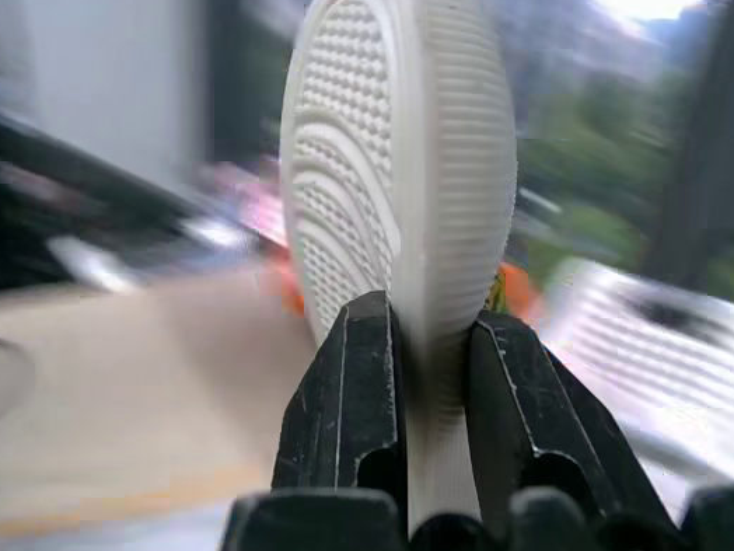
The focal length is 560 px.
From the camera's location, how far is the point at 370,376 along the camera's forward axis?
0.227ft

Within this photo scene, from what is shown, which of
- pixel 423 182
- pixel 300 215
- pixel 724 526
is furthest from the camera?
pixel 300 215

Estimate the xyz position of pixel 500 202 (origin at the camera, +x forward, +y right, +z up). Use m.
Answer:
(0.083, 0.020, 0.011)

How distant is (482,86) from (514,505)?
0.057 meters

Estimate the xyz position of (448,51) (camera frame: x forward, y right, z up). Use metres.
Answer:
(0.081, 0.012, 0.032)

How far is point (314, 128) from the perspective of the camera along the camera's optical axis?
0.402 ft

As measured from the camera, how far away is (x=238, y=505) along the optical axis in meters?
0.058

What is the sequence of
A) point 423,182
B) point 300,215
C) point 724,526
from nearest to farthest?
point 724,526 → point 423,182 → point 300,215

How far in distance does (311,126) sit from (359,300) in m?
0.054

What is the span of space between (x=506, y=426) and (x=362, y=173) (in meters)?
0.054

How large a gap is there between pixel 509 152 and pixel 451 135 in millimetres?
11

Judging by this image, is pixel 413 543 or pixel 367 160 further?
pixel 367 160

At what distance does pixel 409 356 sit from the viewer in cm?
8.5

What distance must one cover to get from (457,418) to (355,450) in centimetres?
3.4

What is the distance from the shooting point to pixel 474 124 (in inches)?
3.14

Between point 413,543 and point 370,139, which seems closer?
point 413,543

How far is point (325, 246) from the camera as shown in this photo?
13.0cm

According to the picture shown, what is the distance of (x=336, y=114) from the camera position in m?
0.110

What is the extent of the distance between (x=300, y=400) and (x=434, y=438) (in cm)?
2.9

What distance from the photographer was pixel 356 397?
0.218 feet

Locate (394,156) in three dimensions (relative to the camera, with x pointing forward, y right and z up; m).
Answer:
(0.083, 0.004, 0.018)

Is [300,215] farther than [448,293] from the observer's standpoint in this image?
Yes

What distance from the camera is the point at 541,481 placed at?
0.064 m
